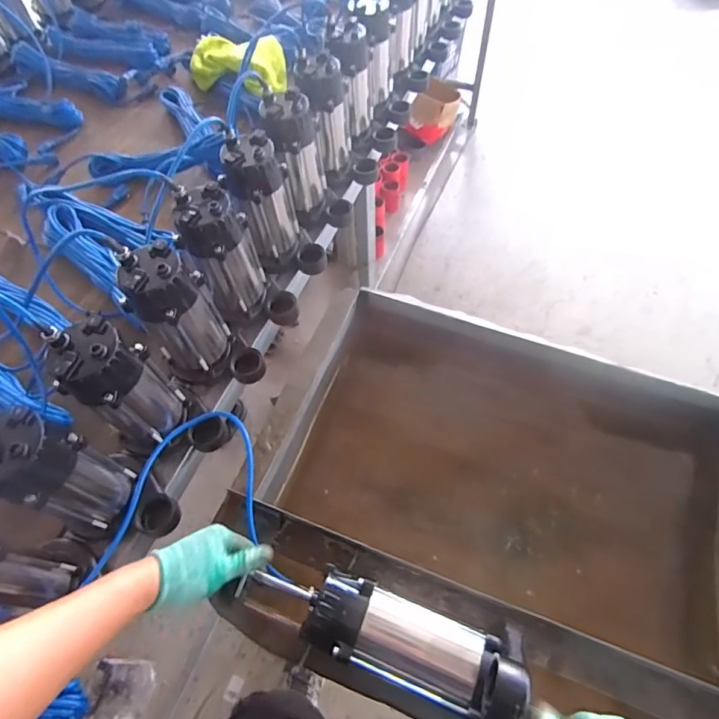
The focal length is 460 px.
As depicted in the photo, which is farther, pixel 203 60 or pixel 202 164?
pixel 203 60

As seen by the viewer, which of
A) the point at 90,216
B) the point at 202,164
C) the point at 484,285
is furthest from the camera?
the point at 484,285

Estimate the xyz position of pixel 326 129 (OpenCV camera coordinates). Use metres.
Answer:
(-0.065, -0.449, 0.907)

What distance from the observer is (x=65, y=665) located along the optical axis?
0.398 m

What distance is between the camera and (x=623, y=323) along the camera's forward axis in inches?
68.59

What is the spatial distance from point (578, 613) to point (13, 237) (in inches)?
48.05

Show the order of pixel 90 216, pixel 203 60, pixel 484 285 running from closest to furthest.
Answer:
pixel 90 216
pixel 203 60
pixel 484 285

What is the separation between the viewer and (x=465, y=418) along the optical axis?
859 mm

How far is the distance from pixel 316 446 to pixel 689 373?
144.5cm

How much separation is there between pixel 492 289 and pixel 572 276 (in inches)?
12.89

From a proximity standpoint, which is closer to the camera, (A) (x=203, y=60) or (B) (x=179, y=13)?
(A) (x=203, y=60)

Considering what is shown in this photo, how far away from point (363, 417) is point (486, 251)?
4.369ft

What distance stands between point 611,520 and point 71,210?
1.169 meters

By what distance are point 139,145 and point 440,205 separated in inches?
50.88

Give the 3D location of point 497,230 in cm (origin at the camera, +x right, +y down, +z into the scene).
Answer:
(62.0, -58.0, 208.3)

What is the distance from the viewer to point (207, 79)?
46.86 inches

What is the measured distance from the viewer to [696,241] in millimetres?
1975

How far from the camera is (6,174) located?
1.004 m

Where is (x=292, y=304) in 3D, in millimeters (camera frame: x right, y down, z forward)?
(-117, -95, 807)

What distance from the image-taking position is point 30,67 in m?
1.246

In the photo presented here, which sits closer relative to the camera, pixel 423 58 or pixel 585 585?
pixel 585 585

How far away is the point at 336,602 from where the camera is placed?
530 millimetres

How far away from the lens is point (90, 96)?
1.207 metres
